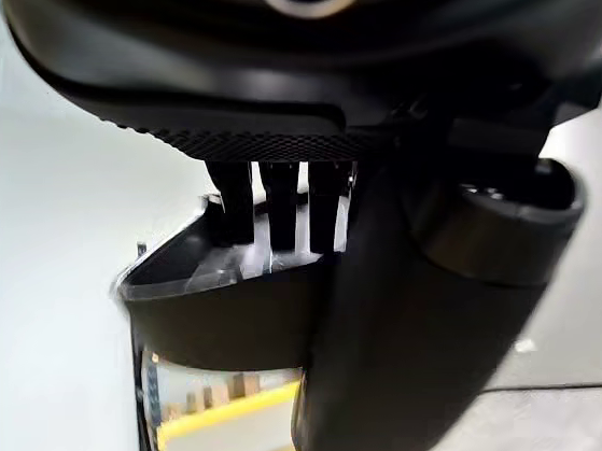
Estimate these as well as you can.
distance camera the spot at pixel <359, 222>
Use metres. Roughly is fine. 0.07
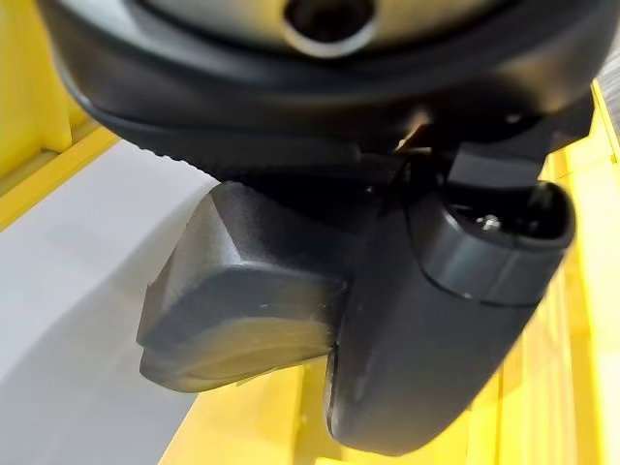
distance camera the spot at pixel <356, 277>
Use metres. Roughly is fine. 0.08
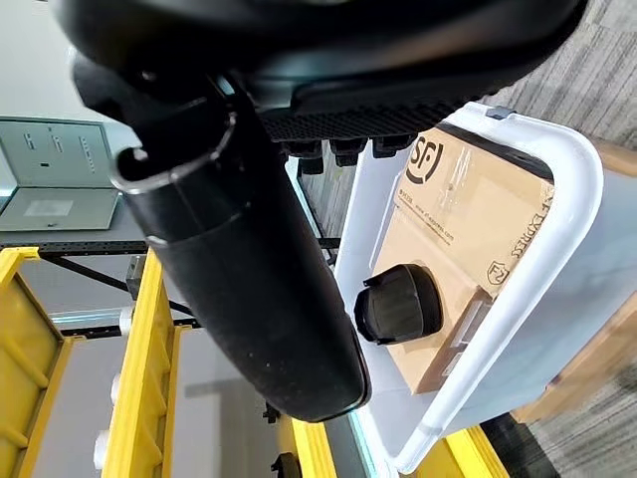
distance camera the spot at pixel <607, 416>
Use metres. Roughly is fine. 0.57
